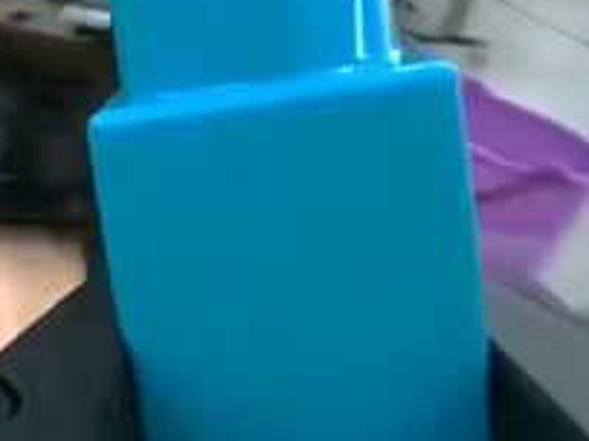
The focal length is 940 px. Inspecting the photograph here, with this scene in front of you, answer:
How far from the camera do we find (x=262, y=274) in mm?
85

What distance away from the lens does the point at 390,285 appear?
0.282 feet

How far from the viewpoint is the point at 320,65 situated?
86 mm

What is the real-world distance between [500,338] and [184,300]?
0.092 ft

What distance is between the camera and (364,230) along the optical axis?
8.5 centimetres

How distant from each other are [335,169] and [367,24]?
14 mm

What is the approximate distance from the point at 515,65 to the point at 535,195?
4.654m

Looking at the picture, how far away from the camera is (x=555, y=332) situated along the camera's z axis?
0.089 metres

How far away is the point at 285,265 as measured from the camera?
0.085 meters

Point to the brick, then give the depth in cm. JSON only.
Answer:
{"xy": [285, 132], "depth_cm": 8.3}

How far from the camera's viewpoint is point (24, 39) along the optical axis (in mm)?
275

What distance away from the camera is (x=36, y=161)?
2.016ft

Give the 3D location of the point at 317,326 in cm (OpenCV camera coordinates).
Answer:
(0.2, 0.9, 8.6)

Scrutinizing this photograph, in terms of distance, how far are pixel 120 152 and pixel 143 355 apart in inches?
0.71

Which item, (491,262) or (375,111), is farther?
(491,262)

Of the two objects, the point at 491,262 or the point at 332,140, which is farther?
the point at 491,262

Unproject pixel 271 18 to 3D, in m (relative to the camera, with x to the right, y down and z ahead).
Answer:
(-0.002, -0.018, 0.085)

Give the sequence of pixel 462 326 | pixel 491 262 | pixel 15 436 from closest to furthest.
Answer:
1. pixel 15 436
2. pixel 462 326
3. pixel 491 262
